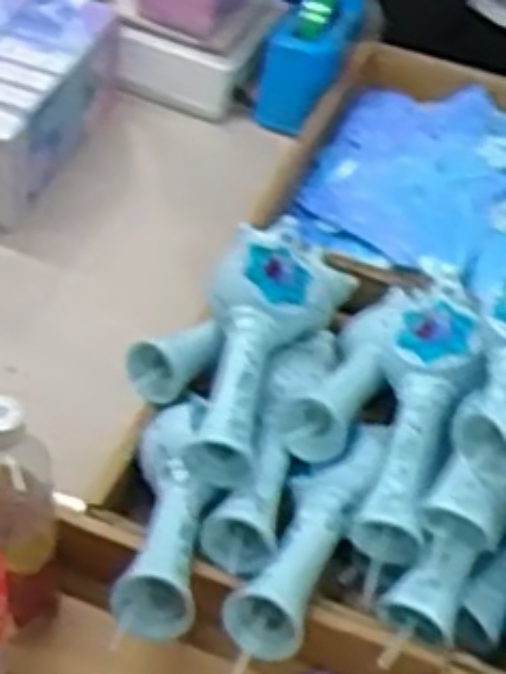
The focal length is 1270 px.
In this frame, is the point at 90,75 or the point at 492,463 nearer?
the point at 492,463

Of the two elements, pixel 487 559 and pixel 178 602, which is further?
pixel 487 559

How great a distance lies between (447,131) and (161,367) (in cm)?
44.4

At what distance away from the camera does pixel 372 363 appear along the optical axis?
38.04 inches

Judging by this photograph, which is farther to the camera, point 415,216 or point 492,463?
point 415,216

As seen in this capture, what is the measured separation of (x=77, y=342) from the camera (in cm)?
102.1

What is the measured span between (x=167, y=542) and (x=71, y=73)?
511 mm

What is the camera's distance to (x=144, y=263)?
1.20 metres

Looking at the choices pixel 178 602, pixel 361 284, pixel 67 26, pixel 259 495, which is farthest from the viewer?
pixel 67 26

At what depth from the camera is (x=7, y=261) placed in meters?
1.12

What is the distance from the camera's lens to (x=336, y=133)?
1.25 m

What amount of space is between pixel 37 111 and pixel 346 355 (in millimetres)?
356

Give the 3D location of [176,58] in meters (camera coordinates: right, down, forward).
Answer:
(-0.079, -0.285, 1.289)

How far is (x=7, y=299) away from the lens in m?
1.08

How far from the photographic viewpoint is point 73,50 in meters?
1.17

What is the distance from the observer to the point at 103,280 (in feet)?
3.68

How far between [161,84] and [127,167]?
0.11 m

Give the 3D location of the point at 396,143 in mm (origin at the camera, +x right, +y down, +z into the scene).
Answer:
(137, -186, 1232)

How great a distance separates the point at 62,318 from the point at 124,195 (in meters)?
0.23

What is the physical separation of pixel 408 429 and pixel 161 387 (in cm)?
18.3

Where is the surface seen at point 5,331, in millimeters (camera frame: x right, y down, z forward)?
(-207, -4, 1052)

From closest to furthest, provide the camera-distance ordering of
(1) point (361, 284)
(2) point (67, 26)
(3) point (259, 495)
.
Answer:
1. (3) point (259, 495)
2. (1) point (361, 284)
3. (2) point (67, 26)

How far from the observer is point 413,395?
922 millimetres
